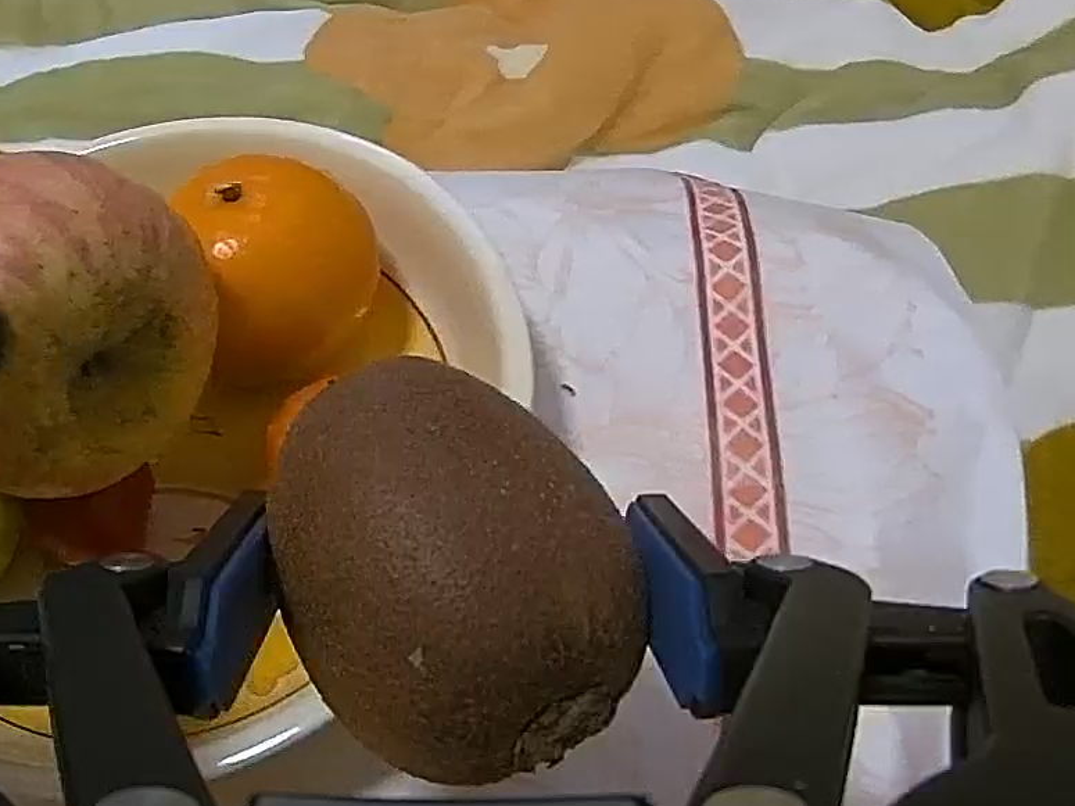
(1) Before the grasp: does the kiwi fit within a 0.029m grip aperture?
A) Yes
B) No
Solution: B)
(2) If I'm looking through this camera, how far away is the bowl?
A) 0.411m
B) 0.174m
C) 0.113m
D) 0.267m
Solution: D)
